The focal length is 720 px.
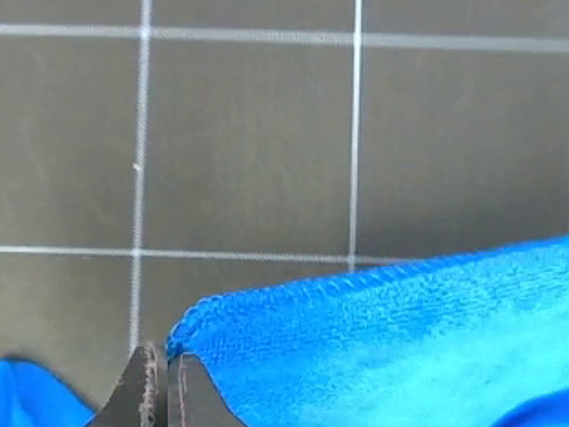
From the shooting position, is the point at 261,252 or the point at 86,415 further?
the point at 261,252

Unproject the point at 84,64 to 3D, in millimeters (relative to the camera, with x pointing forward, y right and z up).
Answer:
(349, -98, 73)

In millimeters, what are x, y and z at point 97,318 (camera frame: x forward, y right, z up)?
(334, -90, -50)

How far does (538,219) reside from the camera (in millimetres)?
368

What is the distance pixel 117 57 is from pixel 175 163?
0.060 m

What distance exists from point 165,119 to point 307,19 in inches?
3.37

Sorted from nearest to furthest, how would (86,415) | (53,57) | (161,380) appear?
1. (161,380)
2. (86,415)
3. (53,57)

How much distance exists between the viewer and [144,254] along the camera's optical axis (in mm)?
341

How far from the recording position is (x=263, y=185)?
0.353 meters

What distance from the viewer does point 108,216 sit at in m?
0.341

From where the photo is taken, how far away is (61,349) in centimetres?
33.0

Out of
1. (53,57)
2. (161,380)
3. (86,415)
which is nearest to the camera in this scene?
(161,380)

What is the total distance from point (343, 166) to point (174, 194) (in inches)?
3.28

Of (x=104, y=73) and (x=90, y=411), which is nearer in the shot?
(x=90, y=411)

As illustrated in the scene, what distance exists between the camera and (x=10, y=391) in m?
0.317

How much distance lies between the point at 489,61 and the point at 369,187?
0.086 meters

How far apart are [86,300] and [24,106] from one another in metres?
0.100

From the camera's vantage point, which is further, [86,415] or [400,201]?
[400,201]

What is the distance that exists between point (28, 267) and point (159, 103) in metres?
0.102

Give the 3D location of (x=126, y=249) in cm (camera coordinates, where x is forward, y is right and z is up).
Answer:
(34.0, -7.6, -1.7)

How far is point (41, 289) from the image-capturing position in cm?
33.2

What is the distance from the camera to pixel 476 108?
37.1 centimetres

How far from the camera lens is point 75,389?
32.8cm
